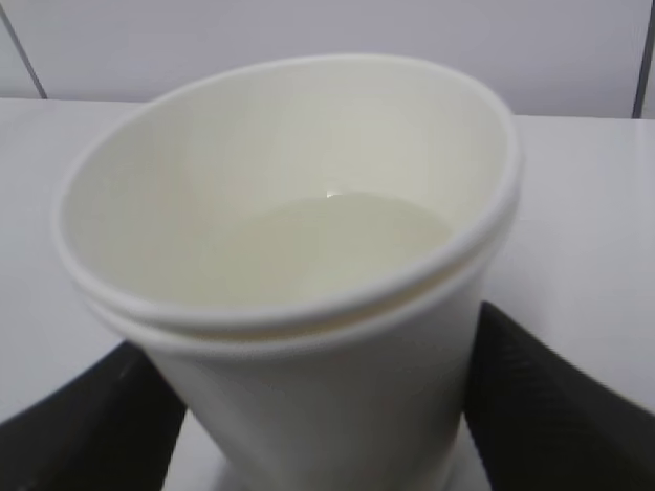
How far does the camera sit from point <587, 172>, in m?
Approx. 0.210m

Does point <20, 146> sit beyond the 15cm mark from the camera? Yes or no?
Yes

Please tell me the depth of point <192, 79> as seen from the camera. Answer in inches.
Approx. 13.5in

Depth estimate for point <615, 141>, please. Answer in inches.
Approx. 8.8in

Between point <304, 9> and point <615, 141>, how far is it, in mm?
Approx. 171mm

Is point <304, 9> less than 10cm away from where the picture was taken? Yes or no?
No

